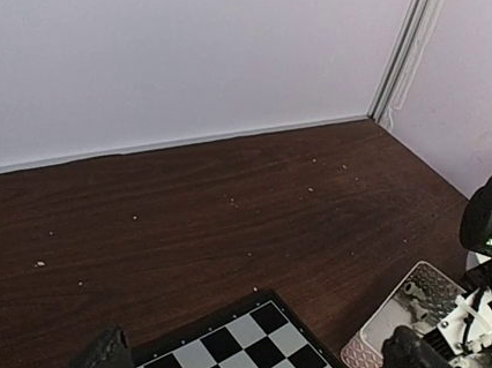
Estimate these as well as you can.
The black-and-pale checked board @ (250, 359) is the target. How far do I shift sideways and vertically to align?
a. left: 7 millimeters, down: 241 millimeters
b. left: 7 millimeters, up: 241 millimeters
a
How far forward along the gripper's pointing direction does the black-and-pale checked board @ (250, 359) sit relative to the gripper's fingertips?
a. 163 millimeters
b. 107 millimeters
c. 70 millimeters
a
